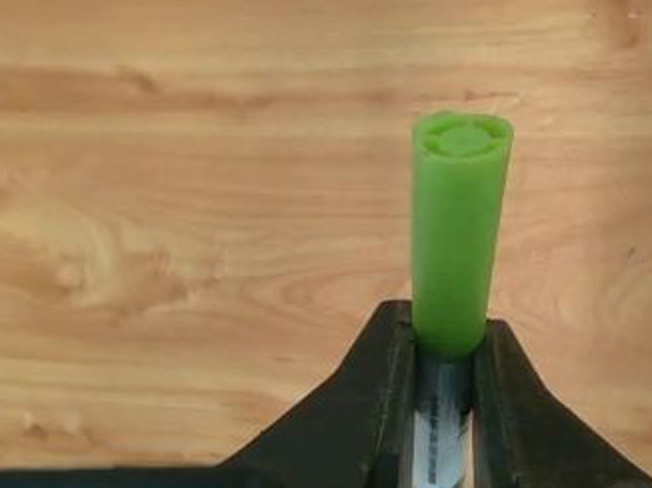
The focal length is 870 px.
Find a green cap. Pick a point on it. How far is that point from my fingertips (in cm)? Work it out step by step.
Where the fingertips would meet: at (446, 328), depth ≈ 14.9 cm
Green cap: at (463, 143), depth ≈ 10.3 cm
Forward = object depth − fingertip depth = 10.3 − 14.9 = -4.6 cm
Right of the fingertips ≈ 0.2 cm
Down from the fingertips ≈ -2.8 cm
Total distance = √(forward² + right² + down²) = √((-4.6)² + 0.2² + (-2.8)²) = 5.4 cm
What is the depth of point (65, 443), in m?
0.423
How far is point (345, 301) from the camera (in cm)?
37.4
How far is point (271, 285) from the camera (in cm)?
38.2
